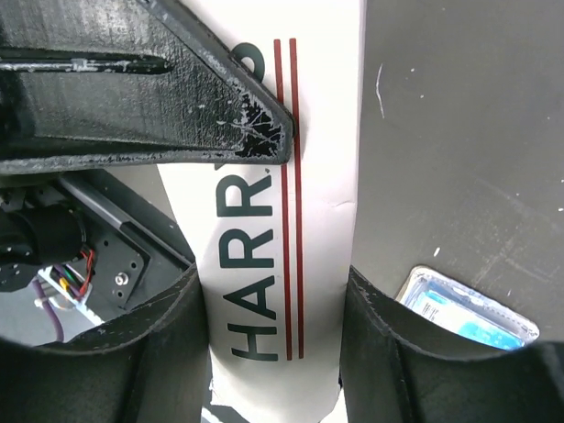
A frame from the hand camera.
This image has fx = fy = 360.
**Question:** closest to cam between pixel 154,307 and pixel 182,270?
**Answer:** pixel 154,307

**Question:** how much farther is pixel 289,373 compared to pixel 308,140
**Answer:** 23 millimeters

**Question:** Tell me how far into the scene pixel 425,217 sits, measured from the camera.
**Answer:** 286 millimeters

